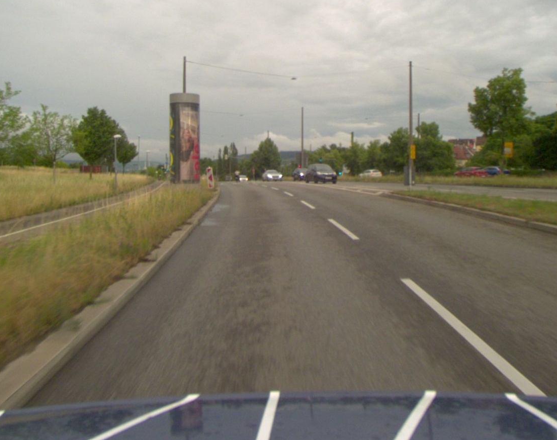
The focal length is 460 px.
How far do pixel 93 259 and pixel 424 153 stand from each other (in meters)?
74.4

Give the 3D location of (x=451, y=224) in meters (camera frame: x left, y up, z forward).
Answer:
(-4.06, -0.06, 10.92)

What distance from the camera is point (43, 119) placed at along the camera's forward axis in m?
28.6

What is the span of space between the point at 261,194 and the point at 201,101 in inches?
212

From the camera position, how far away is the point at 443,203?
1400 cm

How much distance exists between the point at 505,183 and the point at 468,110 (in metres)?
6.12

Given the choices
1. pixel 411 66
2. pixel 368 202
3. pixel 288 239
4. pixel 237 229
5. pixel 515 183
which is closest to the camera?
pixel 288 239

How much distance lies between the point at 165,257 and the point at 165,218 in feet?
12.0

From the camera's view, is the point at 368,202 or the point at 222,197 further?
the point at 222,197

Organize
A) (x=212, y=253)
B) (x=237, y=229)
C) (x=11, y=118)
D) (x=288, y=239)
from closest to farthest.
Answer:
(x=212, y=253)
(x=288, y=239)
(x=237, y=229)
(x=11, y=118)

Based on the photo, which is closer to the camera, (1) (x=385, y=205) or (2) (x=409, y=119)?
(1) (x=385, y=205)

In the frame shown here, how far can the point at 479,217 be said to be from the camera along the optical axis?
11.4m

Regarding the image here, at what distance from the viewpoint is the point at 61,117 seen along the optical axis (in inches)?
1191

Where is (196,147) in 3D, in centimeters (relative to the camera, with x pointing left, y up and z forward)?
(391, 347, 2169)

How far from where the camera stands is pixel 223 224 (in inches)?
481

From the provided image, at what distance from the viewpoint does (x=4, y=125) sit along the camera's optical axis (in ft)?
54.3

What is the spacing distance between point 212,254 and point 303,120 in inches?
2665

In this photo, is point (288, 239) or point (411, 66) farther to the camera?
point (411, 66)

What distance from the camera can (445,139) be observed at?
74.2m

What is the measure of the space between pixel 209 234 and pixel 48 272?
16.6ft

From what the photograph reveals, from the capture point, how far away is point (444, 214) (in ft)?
41.1

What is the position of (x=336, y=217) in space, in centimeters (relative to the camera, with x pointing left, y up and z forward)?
(-158, 12, 1278)

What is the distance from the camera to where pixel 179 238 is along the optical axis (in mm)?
9585
